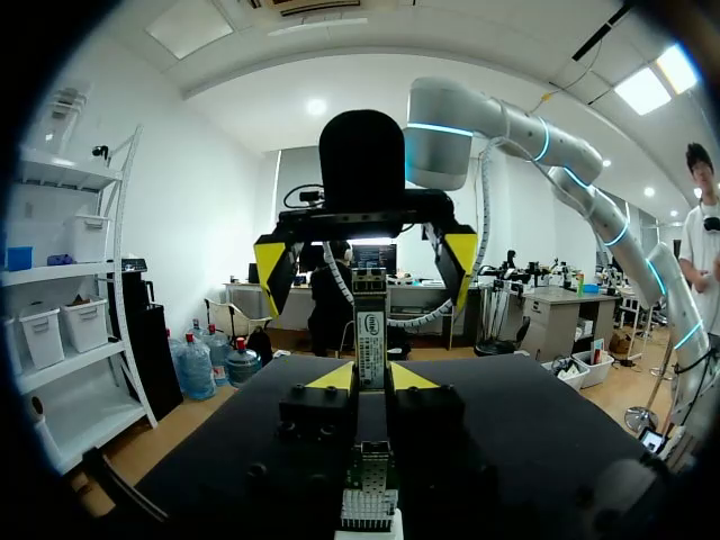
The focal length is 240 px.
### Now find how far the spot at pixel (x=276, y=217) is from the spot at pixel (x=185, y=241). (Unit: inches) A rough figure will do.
Around 58 in.

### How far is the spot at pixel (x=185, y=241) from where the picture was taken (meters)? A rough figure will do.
1.70 m, roughly.

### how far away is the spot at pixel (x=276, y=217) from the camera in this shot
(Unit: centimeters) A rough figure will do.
Roughly 302 cm.

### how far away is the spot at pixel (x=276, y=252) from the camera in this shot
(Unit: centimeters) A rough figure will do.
The depth is 12 cm.

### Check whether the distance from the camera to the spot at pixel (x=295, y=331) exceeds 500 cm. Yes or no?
No

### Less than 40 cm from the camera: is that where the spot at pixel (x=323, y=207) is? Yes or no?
Yes

